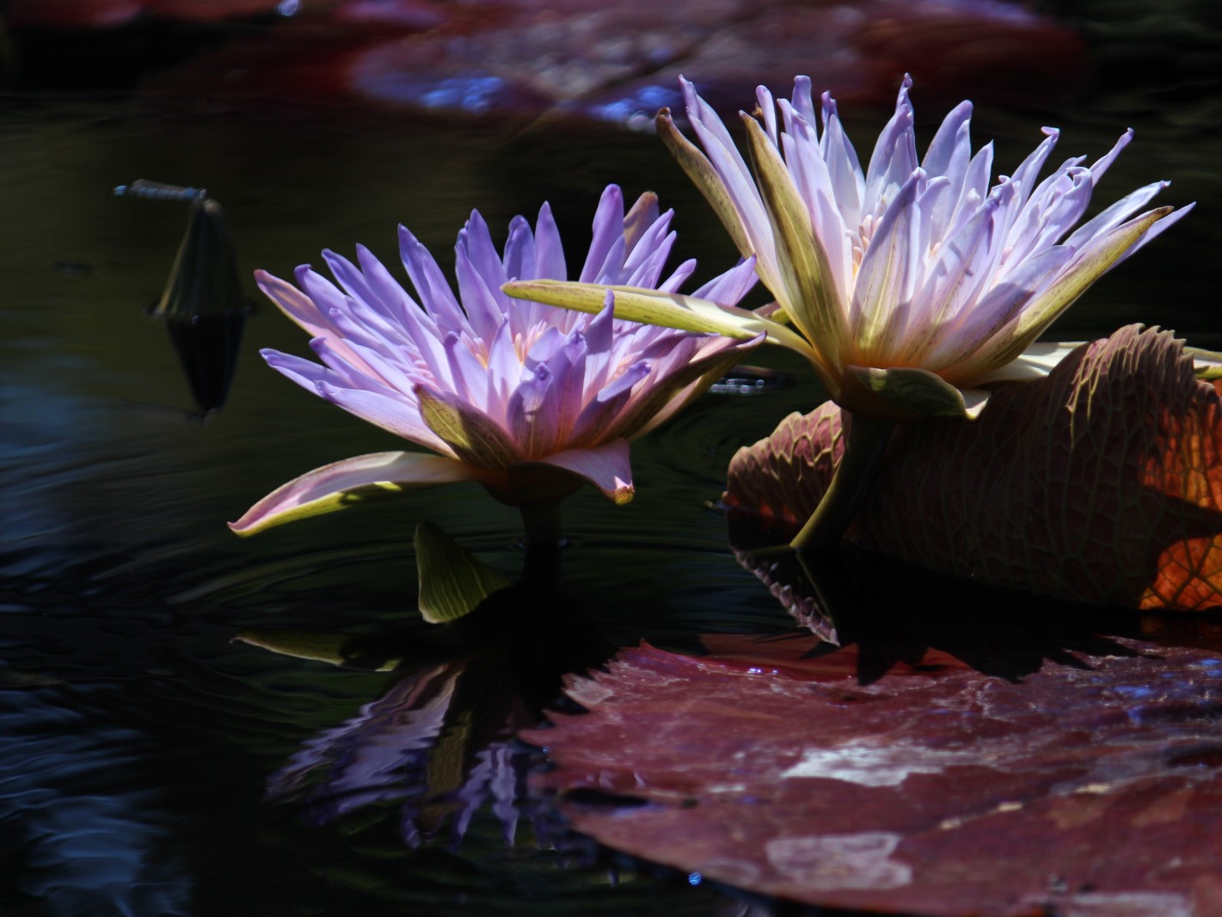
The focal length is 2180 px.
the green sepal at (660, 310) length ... 0.07 m
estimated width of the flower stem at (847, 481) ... 0.01 m
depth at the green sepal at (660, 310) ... 0.52 m
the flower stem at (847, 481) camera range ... 0.56 m
